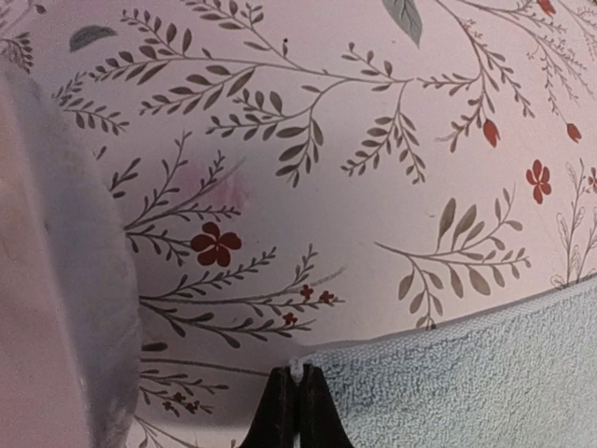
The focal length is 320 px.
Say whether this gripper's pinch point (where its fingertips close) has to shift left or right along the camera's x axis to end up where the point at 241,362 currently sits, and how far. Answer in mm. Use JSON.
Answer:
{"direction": "left", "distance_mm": 18}

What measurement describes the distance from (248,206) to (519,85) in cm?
12.1

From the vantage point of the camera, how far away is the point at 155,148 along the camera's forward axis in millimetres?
95

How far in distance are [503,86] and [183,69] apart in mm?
123

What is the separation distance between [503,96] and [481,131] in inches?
0.86

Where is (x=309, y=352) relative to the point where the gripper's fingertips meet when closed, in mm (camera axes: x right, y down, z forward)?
(4, -9, 4)

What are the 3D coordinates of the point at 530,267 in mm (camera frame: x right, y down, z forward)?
(94, 19, 103)

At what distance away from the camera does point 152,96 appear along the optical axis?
0.095 m

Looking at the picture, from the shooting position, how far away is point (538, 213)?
103 mm

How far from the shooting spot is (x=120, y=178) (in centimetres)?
9.4

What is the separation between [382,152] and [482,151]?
1.61 inches

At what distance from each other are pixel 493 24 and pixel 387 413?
0.543 ft

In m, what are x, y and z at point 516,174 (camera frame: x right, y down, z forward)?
(0.086, -0.018, 0.103)

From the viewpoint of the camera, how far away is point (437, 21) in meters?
0.102

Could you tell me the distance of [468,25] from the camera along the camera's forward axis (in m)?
0.103

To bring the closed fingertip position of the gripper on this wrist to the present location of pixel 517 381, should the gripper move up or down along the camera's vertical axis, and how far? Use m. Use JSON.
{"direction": "down", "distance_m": 0.017}

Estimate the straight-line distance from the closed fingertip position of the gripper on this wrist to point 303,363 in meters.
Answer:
0.006

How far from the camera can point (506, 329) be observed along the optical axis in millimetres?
101

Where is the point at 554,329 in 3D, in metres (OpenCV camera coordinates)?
(0.114, 0.048, 0.102)

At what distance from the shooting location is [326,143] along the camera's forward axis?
0.098m

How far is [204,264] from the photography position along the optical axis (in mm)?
96

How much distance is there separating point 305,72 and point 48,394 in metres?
0.159
